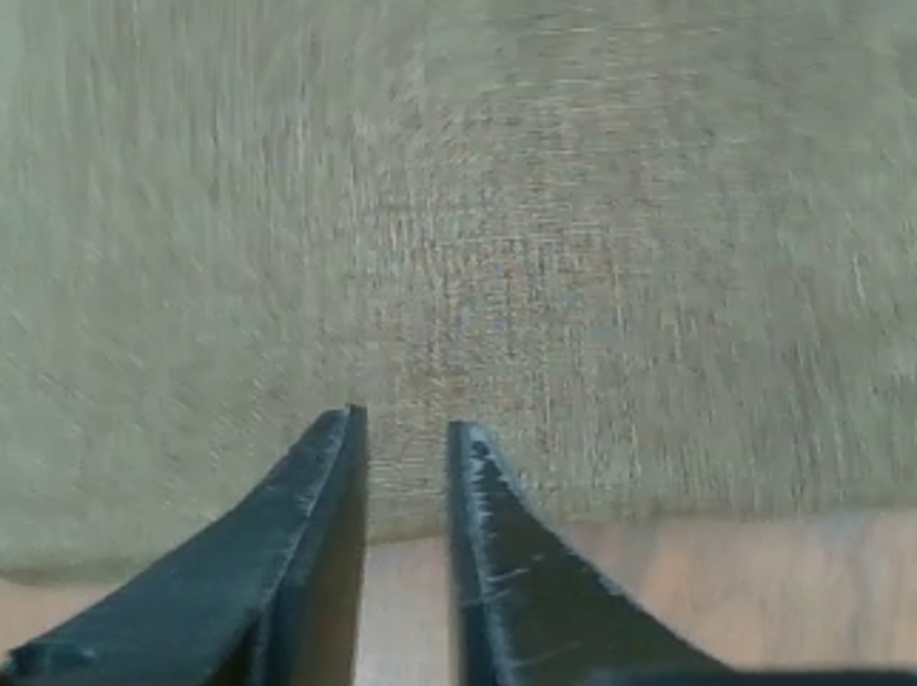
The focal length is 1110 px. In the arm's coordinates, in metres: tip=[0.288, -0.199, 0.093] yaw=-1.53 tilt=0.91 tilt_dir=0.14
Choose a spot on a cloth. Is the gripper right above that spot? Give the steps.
Cloth: at (519, 1)
Going straight down, the gripper lands at: (465, 405)
Error right in the image ≈ 0.010 m
Error up in the image ≈ 0.083 m
Image right, in the arm's axes = (cos(yaw), sin(yaw)) = (cos(-1.53), sin(-1.53)) = (0.041, -0.999)
Image up, in the arm's axes = (-sin(yaw), cos(yaw)) = (0.999, 0.041)
Move = error right * image right + error up * image up = 0.010 * (0.041, -0.999) + 0.083 * (0.999, 0.041) = (0.083, -0.007) m
Target = tip + move = (0.288, -0.199) + (0.083, -0.007) = (0.371, -0.206) m
Length of the move = sqrt(0.083^2 + (-0.007)^2) = 0.083 m
Lined up (within 0.02 m)? 0.083 >= 0.02, so no
